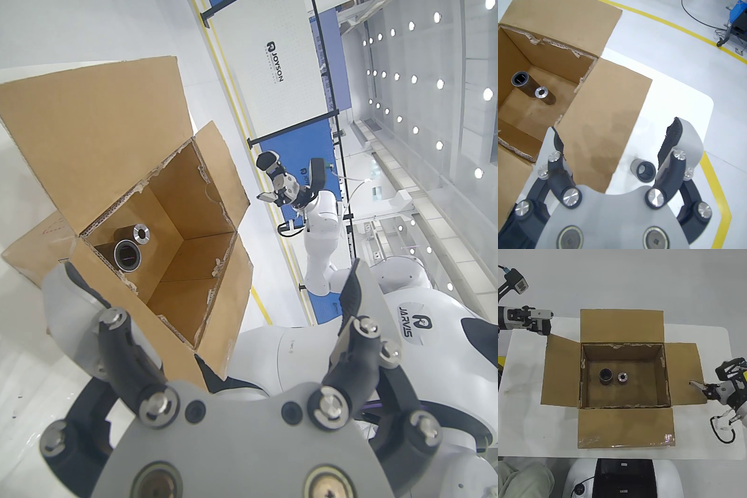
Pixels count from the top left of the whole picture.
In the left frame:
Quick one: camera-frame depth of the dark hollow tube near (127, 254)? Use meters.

About 0.356 m.

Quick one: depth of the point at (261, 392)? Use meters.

About 0.594 m.

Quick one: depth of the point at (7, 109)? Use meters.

About 0.132 m.

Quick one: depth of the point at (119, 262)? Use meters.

About 0.340 m.

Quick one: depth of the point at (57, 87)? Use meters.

About 0.162 m.

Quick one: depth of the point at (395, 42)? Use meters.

About 5.126 m.

